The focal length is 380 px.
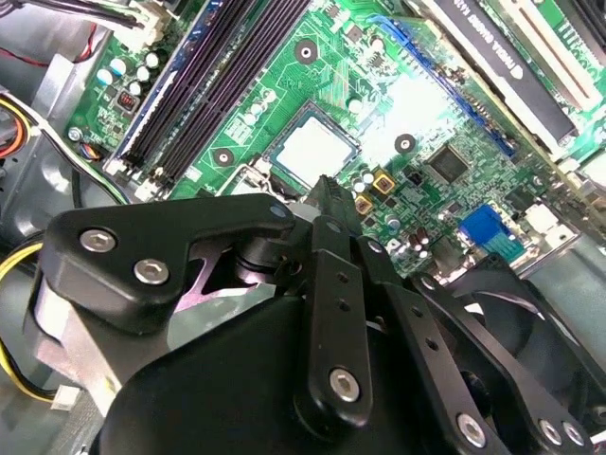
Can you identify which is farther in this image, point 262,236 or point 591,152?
point 591,152

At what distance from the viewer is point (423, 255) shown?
0.253 meters

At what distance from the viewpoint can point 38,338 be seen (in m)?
0.082

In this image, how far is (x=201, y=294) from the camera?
0.338ft

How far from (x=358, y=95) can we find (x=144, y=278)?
16.6 cm

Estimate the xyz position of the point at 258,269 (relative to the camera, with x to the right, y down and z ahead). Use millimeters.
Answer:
(-13, 14, 115)

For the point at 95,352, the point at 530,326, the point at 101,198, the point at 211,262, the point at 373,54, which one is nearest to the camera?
the point at 95,352

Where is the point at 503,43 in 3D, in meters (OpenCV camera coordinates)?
(0.068, -0.061, 0.125)

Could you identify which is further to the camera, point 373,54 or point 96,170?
point 96,170

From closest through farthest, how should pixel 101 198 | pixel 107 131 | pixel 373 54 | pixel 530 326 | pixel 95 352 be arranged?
pixel 95 352, pixel 530 326, pixel 373 54, pixel 107 131, pixel 101 198

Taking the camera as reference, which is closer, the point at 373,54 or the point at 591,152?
the point at 373,54

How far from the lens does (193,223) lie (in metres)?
0.092

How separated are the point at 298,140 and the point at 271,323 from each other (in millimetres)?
148

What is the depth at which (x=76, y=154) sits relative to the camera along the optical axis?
21.5cm

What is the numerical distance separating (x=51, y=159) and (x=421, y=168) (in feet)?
0.754

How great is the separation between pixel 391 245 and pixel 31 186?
241 millimetres

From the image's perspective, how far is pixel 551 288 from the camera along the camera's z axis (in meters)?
0.196

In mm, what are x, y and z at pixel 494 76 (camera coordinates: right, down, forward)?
(68, -52, 131)

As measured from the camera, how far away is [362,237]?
13.2cm

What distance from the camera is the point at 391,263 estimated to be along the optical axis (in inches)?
4.96

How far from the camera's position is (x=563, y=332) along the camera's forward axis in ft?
0.503

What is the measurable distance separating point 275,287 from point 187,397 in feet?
0.198

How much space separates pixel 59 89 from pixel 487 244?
25.8 centimetres
